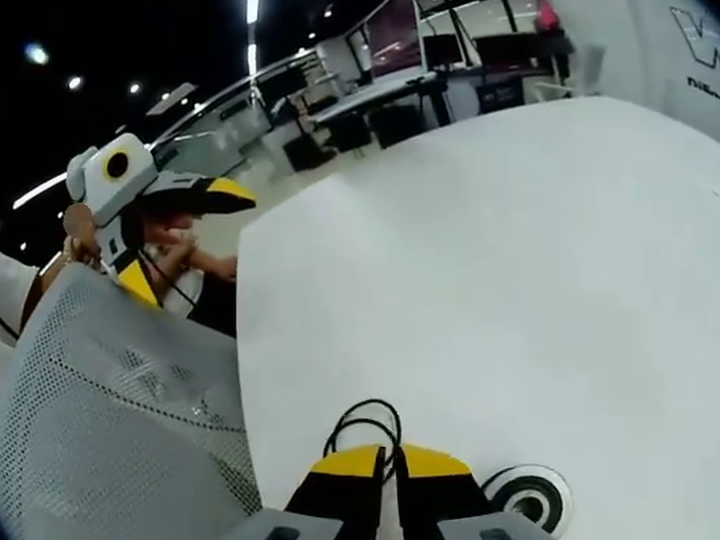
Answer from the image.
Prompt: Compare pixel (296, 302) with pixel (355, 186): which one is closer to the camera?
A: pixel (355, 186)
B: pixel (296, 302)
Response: B: pixel (296, 302)

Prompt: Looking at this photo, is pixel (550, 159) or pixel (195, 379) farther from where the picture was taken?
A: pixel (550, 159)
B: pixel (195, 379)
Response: A: pixel (550, 159)

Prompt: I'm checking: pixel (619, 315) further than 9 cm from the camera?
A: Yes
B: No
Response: A: Yes

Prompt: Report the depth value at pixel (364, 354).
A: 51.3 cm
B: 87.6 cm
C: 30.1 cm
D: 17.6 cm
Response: D: 17.6 cm

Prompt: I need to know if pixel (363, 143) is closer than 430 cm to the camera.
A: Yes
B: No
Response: A: Yes

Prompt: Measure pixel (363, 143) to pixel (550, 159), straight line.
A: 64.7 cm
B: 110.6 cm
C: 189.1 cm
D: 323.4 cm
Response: D: 323.4 cm

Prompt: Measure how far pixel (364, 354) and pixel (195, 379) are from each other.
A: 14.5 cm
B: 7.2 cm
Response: A: 14.5 cm

